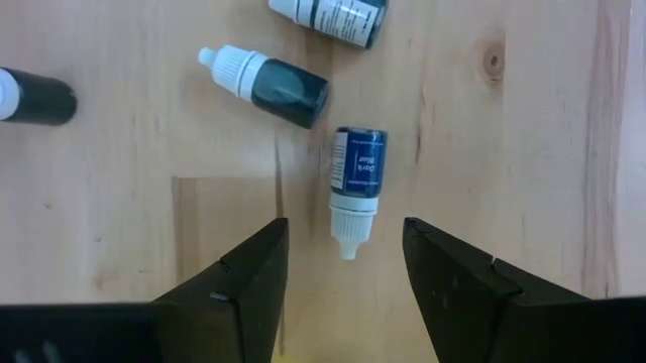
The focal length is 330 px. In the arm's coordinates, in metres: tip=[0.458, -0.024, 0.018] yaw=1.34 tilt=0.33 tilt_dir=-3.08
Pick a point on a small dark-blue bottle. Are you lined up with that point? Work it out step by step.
Small dark-blue bottle: at (356, 178)
Going straight down, the gripper lands at: (353, 230)
Error right in the image ≈ 0.002 m
Error up in the image ≈ 0.019 m
Image right, in the arm's axes = (cos(yaw), sin(yaw)) = (cos(1.34), sin(1.34)) = (0.229, 0.973)
Image up, in the arm's axes = (-sin(yaw), cos(yaw)) = (-0.973, 0.229)
Move = error right * image right + error up * image up = 0.002 * (0.229, 0.973) + 0.019 * (-0.973, 0.229) = (-0.018, 0.006) m
Target = tip + move = (0.458, -0.024) + (-0.018, 0.006) = (0.440, -0.018) m
Distance to move = sqrt((-0.018)^2 + 0.006^2) = 0.019 m
Lined up (within 0.02 m)? 0.019 < 0.02, so yes
